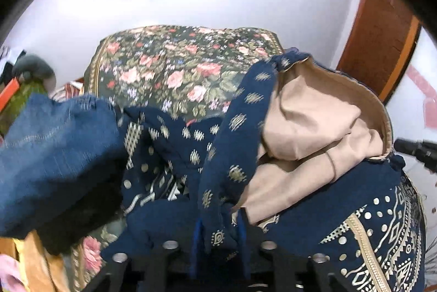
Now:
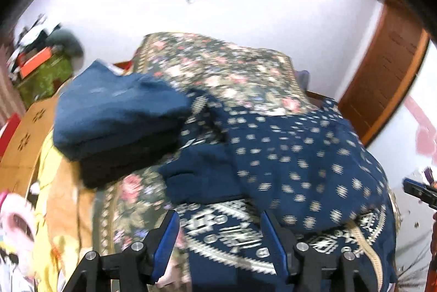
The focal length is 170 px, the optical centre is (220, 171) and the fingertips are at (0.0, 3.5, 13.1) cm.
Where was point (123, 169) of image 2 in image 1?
[82, 228]
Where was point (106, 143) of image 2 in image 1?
[40, 218]
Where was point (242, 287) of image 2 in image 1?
out of view
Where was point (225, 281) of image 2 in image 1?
out of view
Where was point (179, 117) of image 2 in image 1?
[113, 160]
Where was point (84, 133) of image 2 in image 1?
[9, 217]
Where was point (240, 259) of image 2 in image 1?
out of view
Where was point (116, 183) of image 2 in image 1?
[79, 247]
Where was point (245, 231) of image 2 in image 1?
out of view
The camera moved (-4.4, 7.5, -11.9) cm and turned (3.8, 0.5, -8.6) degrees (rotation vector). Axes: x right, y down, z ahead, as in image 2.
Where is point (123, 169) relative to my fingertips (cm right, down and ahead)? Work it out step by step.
In image 1: (82, 228)
Lens distortion: too large to triangulate
Depth by eye ~ 29.0 cm
Right of the camera ~ -18.8 cm
Down from the camera ~ -0.3 cm
Offset = (right, down, depth) - fingertips = (-18.8, -0.3, 29.0) - (0.0, 3.5, 13.1) = (-18.8, -3.8, 15.9) cm
Would closing now pinch that exact spot? no
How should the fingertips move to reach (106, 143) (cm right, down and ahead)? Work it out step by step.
In image 1: (40, 218)
Lens distortion: too large to triangulate
Depth by eye ~ 22.1 cm
Right of the camera ~ -18.1 cm
Down from the camera ~ -4.4 cm
Offset = (right, down, depth) - fingertips = (-18.1, -4.4, 22.1) - (0.0, 3.5, 13.1) = (-18.1, -7.9, 9.0) cm
Would closing now pinch that exact spot? no
